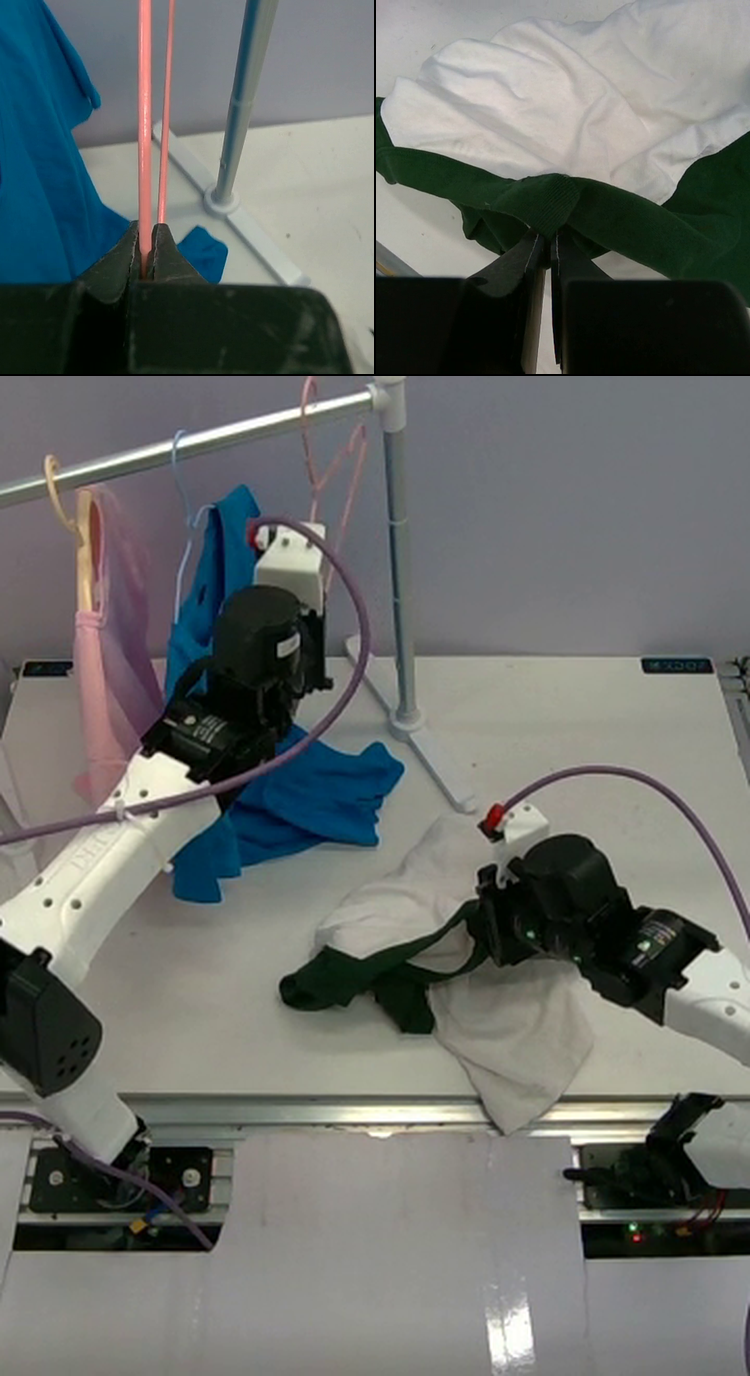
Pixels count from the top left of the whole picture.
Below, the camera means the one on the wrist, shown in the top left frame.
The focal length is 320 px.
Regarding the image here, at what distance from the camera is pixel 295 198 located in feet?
1.826

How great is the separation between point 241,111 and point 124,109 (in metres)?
0.282

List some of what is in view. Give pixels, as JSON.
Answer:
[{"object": "hanger", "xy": [144, 116]}]

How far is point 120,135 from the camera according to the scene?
597mm

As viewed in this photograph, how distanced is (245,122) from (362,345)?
312mm

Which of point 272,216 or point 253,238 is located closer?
point 253,238

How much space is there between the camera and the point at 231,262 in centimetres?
49.7

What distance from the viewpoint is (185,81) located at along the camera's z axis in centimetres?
51.9

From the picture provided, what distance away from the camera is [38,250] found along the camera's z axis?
0.284 meters

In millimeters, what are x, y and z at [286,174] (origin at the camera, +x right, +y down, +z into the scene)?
(173, -22, 580)

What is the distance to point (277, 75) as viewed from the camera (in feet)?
1.767

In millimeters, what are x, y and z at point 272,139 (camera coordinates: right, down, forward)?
(158, -88, 617)

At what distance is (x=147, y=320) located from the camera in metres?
0.032

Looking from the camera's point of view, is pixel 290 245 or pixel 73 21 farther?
pixel 290 245

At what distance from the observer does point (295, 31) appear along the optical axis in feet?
1.551

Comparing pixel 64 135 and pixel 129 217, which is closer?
pixel 64 135

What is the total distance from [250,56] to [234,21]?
0.214 meters

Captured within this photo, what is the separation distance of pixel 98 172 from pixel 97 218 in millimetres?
106
